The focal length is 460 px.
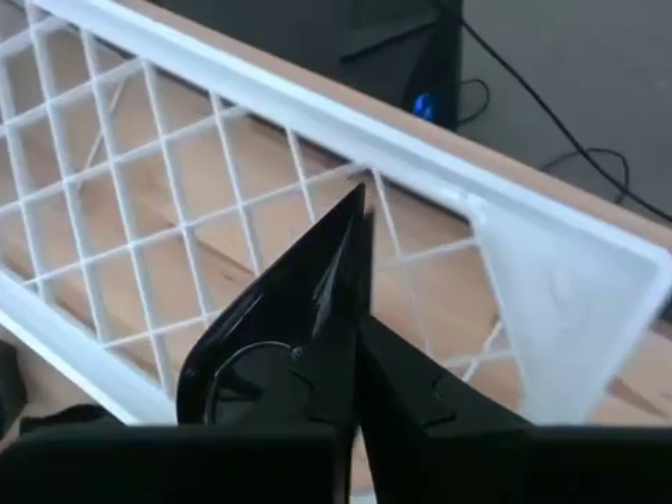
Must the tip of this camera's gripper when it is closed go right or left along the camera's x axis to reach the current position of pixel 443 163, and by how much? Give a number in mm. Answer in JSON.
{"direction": "right", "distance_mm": 29}

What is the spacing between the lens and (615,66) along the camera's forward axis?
41.52 inches

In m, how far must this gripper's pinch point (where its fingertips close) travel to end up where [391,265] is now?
0.198

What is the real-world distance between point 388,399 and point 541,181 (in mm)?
236

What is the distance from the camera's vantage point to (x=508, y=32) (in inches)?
43.64

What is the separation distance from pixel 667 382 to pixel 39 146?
0.503 m

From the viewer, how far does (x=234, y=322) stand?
113 mm

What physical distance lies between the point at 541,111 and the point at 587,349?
1092mm

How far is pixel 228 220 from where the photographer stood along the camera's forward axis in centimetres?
33.8

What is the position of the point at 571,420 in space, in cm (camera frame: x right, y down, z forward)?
(6.7, 4.8, 13.2)

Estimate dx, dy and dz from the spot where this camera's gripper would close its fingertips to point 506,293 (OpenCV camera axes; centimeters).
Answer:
(4.9, -0.6, 3.6)

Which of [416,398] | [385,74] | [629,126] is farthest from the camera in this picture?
[629,126]

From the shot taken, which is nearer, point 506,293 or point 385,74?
point 506,293

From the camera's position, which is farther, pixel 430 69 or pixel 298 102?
pixel 430 69

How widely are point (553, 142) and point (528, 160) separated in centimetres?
6.7

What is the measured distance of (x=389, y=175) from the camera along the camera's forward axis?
15.6 centimetres

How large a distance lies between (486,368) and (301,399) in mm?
250

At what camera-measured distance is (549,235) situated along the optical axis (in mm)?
140

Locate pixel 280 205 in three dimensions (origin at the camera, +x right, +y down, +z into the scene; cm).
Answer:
(-4.0, -3.4, 32.8)

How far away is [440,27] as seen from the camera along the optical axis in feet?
2.157

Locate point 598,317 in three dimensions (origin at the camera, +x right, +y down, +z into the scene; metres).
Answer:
(0.076, 0.019, 0.136)

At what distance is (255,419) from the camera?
5.9cm

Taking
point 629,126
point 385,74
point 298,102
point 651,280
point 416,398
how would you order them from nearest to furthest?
point 416,398 → point 651,280 → point 298,102 → point 385,74 → point 629,126

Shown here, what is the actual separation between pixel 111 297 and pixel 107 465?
37.1 centimetres

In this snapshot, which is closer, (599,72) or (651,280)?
(651,280)

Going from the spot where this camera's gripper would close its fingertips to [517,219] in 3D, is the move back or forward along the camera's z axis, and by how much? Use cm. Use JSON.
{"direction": "forward", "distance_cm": 3.3}

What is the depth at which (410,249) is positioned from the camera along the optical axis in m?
0.302
